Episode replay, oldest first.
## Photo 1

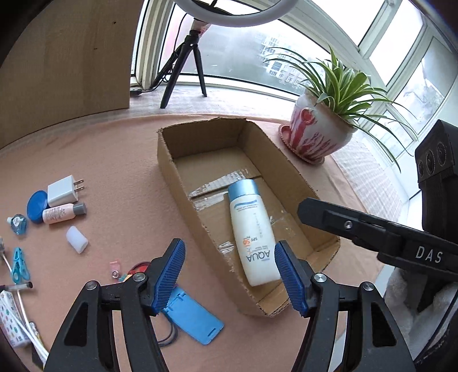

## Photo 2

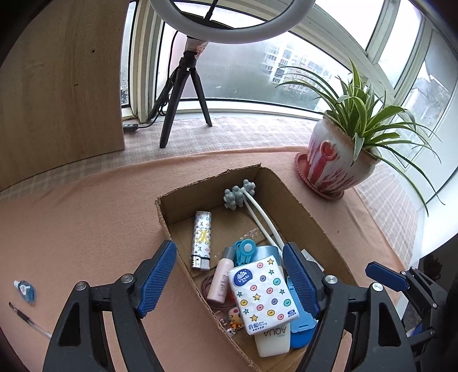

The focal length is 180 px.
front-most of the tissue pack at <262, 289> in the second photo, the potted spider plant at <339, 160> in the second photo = the tissue pack
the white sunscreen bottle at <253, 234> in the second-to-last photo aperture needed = 0.049 m
